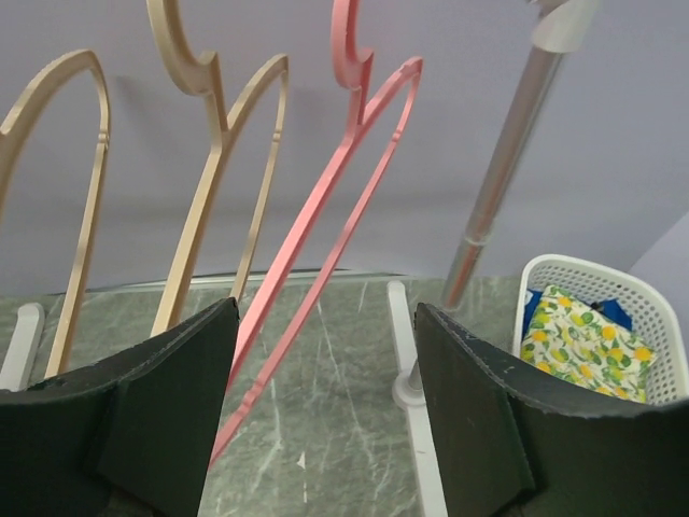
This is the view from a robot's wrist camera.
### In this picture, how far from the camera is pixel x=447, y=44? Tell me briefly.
Looking through the camera, pixel x=447, y=44 is about 44.4cm away.

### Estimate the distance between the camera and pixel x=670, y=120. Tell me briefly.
The image puts pixel x=670, y=120 at a depth of 53.8cm.

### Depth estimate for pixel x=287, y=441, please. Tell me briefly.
From the viewpoint of this photo, pixel x=287, y=441 is 57.8cm away.

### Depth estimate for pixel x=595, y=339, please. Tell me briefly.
The image puts pixel x=595, y=339 at a depth of 63.9cm.

